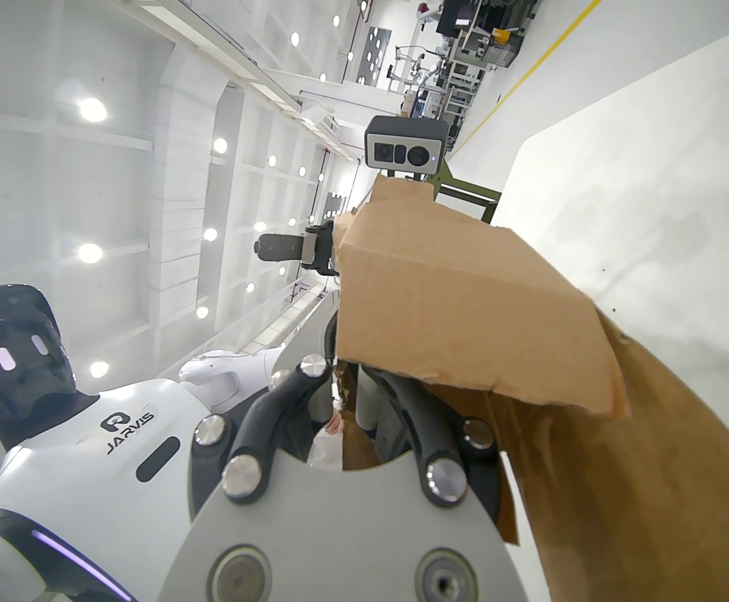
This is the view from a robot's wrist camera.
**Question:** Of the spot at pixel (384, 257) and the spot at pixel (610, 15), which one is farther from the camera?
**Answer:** the spot at pixel (610, 15)

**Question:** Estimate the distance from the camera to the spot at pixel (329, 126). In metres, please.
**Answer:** 4.49 m

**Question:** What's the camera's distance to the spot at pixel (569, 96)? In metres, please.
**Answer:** 1.38 m

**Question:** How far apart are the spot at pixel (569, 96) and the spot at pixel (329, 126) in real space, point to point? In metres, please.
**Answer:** 3.87 m

